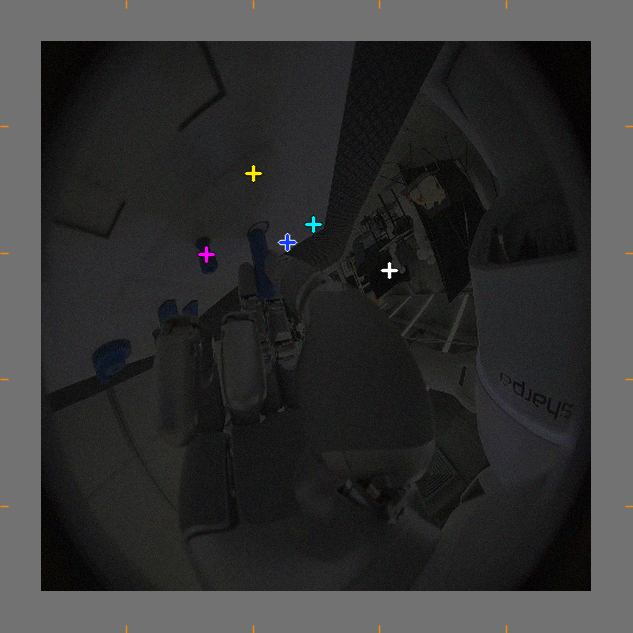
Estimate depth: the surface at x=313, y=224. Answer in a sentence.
That's 19.9 cm.
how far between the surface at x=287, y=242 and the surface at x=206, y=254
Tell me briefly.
Close to 12.7 cm.
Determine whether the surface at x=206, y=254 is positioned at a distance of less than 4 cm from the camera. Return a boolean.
False
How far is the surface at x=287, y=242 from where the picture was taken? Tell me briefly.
About 20.1 cm.
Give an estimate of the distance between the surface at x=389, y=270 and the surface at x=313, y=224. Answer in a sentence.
It comes to 307.8 cm.
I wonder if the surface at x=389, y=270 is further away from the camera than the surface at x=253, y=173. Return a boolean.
True
